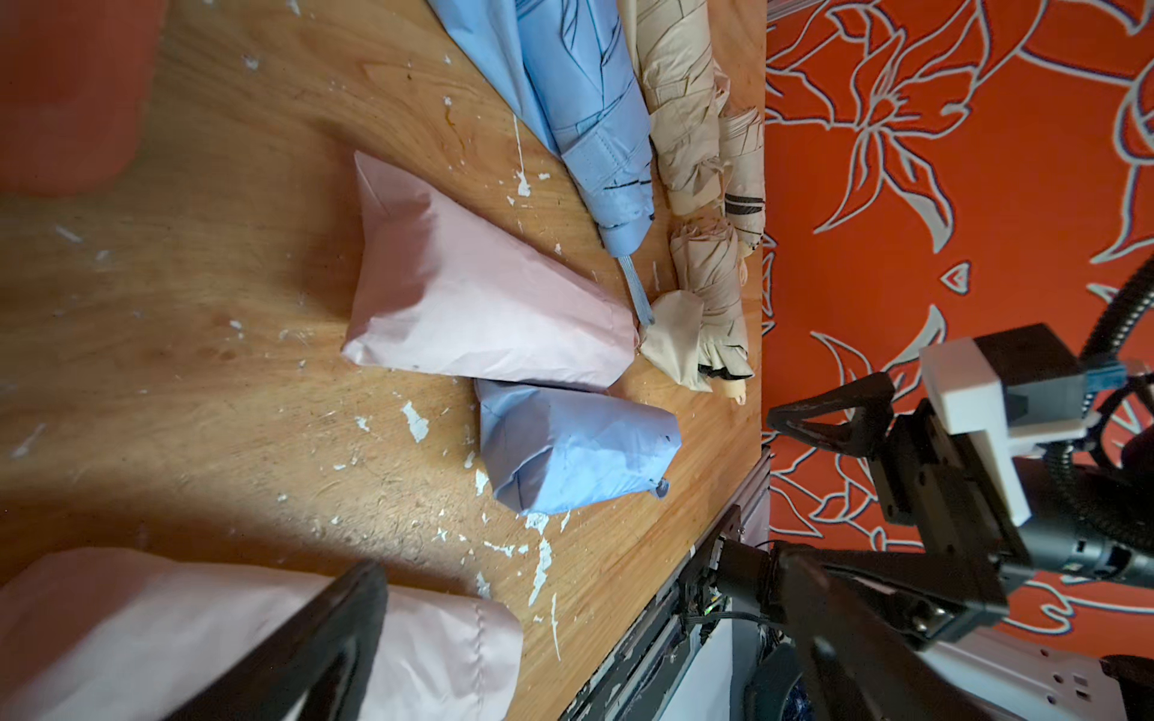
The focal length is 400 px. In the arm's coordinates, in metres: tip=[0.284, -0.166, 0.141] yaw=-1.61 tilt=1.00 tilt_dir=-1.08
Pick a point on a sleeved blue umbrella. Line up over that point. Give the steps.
Sleeved blue umbrella: at (547, 48)
Where the gripper would land: (347, 473)
Gap right in the image ≈ 0.085 m
Gap up in the image ≈ 0.193 m
Image right, in the arm's axes = (cos(yaw), sin(yaw)) = (cos(-1.61), sin(-1.61)) = (-0.039, -0.999)
Image up, in the arm's axes = (-sin(yaw), cos(yaw)) = (0.999, -0.039)
Move = gap right * image right + gap up * image up = 0.085 * (-0.039, -0.999) + 0.193 * (0.999, -0.039) = (0.189, -0.092) m
New position = tip + move = (0.284, -0.166) + (0.189, -0.092) = (0.473, -0.258) m
Length of the move = sqrt(0.189^2 + (-0.092)^2) = 0.210 m
Lined up already (within 0.02 m)? 0.210 >= 0.02, so no
